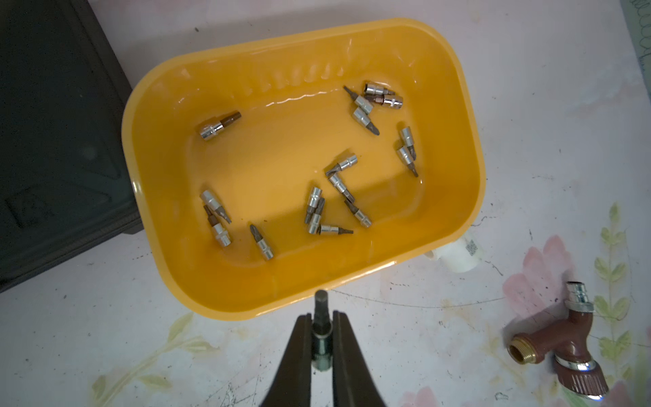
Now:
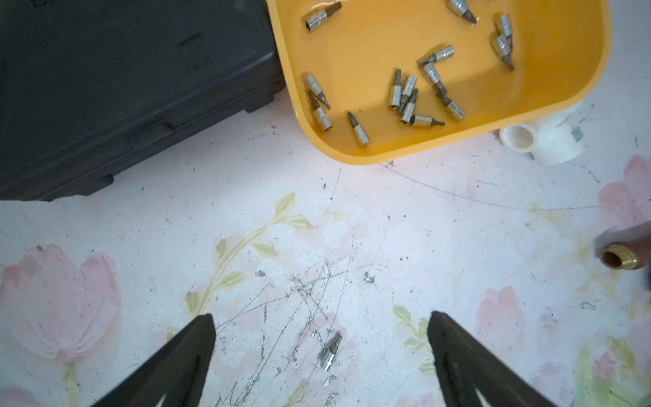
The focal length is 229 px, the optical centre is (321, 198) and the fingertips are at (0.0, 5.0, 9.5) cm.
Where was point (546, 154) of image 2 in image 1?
[449, 263]
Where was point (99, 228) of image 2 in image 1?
out of view
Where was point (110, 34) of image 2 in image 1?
out of view
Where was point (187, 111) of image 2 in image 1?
[25, 266]
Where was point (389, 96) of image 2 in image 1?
[296, 205]
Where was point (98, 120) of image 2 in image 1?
out of view
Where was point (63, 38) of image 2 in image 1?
out of view
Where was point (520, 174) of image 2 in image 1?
[431, 273]
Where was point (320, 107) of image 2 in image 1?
[219, 223]
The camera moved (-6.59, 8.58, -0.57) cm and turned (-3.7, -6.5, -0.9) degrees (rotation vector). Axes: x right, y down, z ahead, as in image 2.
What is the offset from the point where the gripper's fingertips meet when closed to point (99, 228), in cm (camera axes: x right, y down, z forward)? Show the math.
Match in image 1: out of view, so can't triangulate
Depth ≈ 21.6 cm
Right of the camera ≈ -21.0 cm
Down from the camera ≈ 2.6 cm
From the fingertips = (right, down, depth) - fingertips = (-21.0, 2.6, 21.6) - (0.0, 5.0, 9.5) = (-21.0, -2.4, 12.1) cm
Is that point where the fingertips would close? no
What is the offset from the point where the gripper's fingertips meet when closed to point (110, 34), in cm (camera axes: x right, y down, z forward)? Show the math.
Match in image 1: out of view, so can't triangulate
Depth ≈ 14.9 cm
Right of the camera ≈ -13.8 cm
Down from the camera ≈ -10.1 cm
From the fingertips = (right, down, depth) - fingertips = (-13.8, -10.1, 14.9) - (0.0, 5.0, 9.5) = (-13.8, -15.1, 5.4) cm
Is that point where the fingertips would close? no
